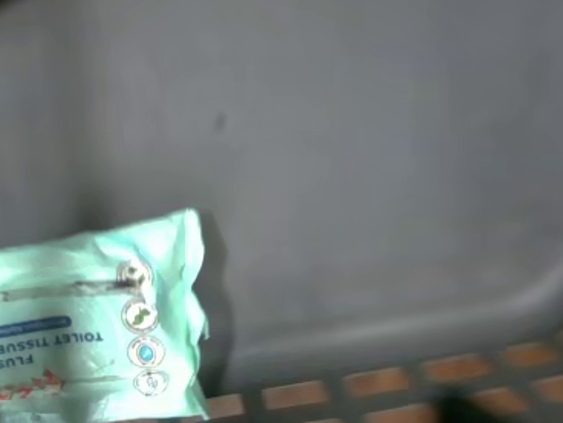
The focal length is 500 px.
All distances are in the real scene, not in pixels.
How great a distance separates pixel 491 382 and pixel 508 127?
0.350 feet

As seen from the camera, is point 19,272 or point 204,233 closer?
point 19,272

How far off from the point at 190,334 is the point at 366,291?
0.273 feet

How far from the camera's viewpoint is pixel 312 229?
8.57 inches

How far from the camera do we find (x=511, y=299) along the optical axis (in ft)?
0.799

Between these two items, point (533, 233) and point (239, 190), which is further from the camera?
point (533, 233)

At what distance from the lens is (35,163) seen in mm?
186

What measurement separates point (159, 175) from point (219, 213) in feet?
0.096

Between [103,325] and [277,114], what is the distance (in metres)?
0.108

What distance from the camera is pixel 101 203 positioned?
0.195 meters

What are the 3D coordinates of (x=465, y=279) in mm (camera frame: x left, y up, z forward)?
(-83, -31, 238)

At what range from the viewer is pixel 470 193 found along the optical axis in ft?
0.754

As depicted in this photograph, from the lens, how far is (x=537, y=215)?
0.239 metres

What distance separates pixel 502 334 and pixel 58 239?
0.201 m

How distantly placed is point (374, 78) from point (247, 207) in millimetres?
73

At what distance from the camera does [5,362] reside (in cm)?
17.5

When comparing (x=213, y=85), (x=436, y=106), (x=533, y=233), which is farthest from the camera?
(x=533, y=233)

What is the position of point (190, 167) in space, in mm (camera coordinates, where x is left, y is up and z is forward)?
(37, 18, 201)

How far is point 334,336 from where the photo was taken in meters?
0.228

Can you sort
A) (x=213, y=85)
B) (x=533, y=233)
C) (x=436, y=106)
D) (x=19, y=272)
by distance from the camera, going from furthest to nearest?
(x=533, y=233) > (x=436, y=106) > (x=213, y=85) > (x=19, y=272)

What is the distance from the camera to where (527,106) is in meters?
0.226

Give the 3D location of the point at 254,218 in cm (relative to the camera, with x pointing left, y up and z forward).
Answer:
(1.2, -0.3, 21.1)
